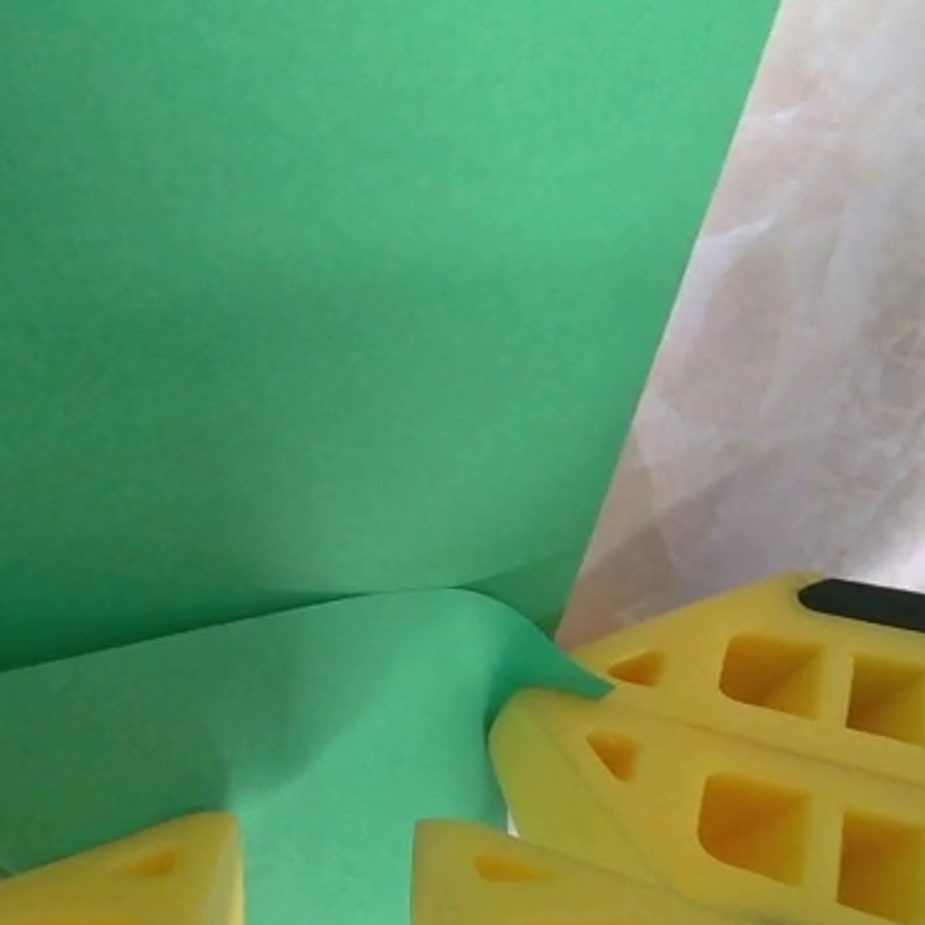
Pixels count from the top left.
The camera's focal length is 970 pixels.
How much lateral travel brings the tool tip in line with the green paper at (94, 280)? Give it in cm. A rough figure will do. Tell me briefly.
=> Maybe 2 centimetres left.
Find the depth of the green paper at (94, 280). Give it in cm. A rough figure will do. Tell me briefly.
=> It's 7 centimetres away.
